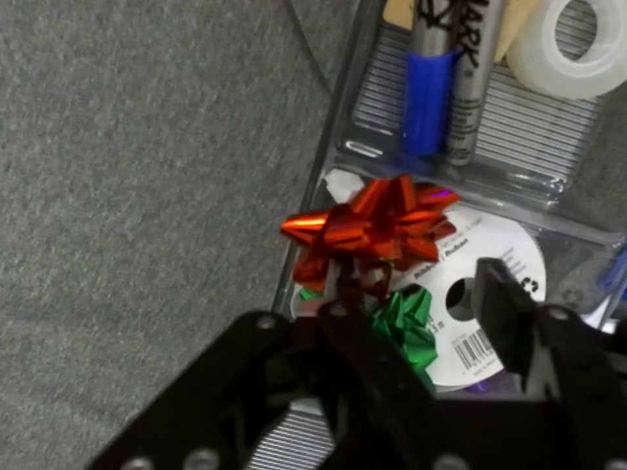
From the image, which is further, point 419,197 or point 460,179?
point 460,179

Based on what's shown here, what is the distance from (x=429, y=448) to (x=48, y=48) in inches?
8.71

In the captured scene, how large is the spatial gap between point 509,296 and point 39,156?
21.1cm

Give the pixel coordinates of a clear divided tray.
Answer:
[571,229]

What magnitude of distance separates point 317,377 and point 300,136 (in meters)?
0.13

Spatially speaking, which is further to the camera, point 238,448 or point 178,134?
point 178,134

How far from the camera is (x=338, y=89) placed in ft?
0.68

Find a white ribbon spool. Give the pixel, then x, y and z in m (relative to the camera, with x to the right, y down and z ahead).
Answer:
(492, 248), at (0.074, 0.006, 0.195)

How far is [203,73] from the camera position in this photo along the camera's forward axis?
21.1 centimetres

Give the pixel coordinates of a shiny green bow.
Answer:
(410, 326)

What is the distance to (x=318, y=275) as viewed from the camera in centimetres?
16.0

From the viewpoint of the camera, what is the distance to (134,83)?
214 millimetres

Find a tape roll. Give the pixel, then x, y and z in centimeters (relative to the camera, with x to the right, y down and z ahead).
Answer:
(590, 51), at (11.2, -7.4, 18.8)

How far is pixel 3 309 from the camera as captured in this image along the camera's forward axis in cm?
25.5

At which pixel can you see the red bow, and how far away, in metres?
(381,225), 0.155 metres

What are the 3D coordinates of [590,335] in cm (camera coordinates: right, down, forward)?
(6.7, 2.4, 11.3)

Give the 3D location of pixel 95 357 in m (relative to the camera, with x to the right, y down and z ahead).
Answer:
(-0.117, 0.066, 0.263)

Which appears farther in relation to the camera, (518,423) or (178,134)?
(178,134)

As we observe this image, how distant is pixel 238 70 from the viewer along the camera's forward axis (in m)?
0.21

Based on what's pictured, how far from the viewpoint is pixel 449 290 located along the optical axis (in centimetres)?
20.2

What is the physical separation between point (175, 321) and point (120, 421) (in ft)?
0.24

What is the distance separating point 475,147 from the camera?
211mm
